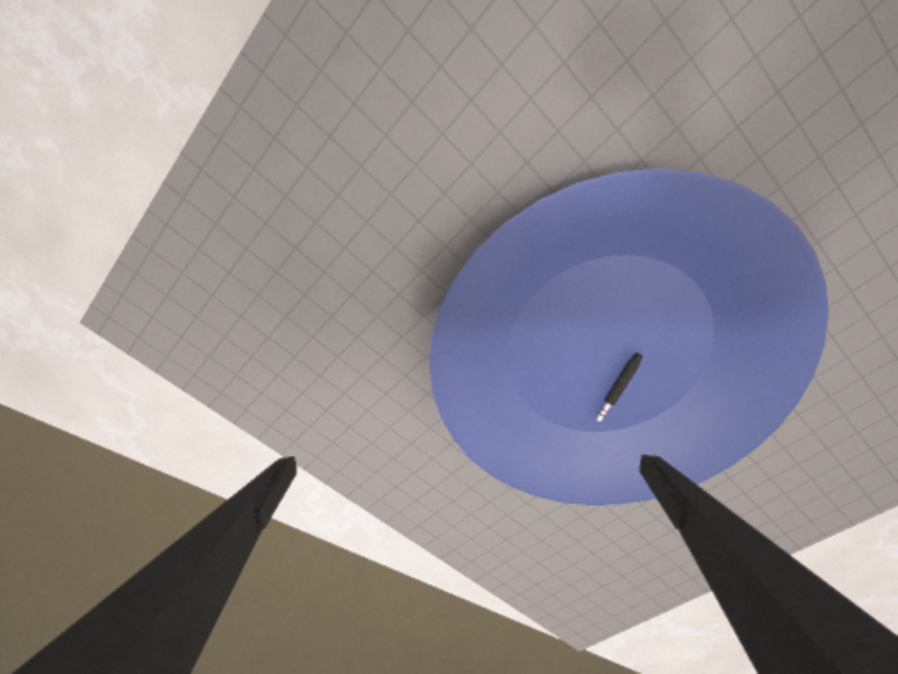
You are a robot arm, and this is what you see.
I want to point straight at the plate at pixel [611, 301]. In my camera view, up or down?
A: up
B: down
A

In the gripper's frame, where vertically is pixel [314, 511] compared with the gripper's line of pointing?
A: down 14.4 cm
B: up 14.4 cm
A

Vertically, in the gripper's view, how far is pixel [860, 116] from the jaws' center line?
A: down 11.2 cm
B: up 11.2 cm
B

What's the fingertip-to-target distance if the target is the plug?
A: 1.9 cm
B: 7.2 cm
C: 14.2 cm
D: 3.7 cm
C

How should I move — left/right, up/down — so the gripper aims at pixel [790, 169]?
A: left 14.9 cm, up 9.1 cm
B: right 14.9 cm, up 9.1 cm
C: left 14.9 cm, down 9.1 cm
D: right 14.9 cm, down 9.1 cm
B

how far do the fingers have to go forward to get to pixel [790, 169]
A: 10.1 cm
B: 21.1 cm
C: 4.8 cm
A

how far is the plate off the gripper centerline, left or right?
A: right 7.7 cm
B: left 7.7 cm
A

